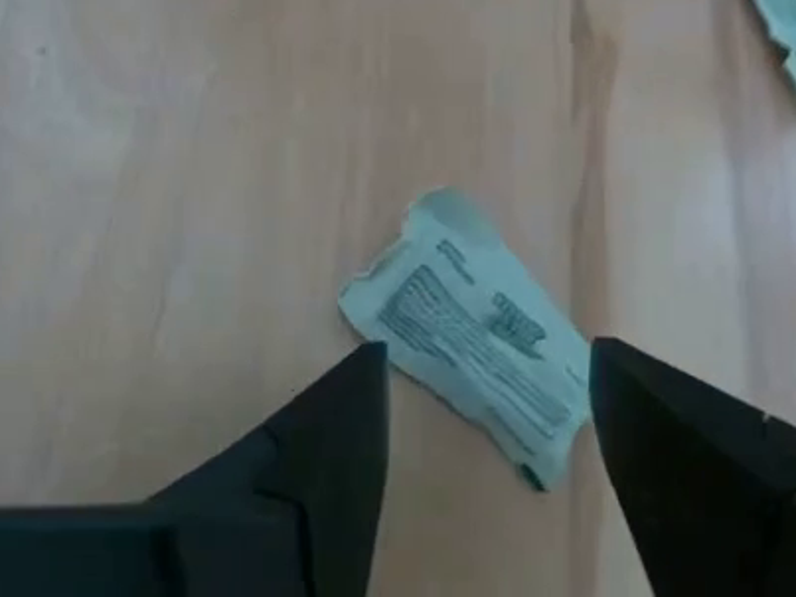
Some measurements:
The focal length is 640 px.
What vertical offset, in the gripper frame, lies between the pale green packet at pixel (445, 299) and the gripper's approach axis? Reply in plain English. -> About 0.3 cm up.
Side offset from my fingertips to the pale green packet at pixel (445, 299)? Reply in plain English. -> My estimate is 0.6 cm to the left.
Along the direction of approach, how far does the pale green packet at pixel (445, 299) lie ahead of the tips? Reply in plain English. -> It's 1.7 cm.
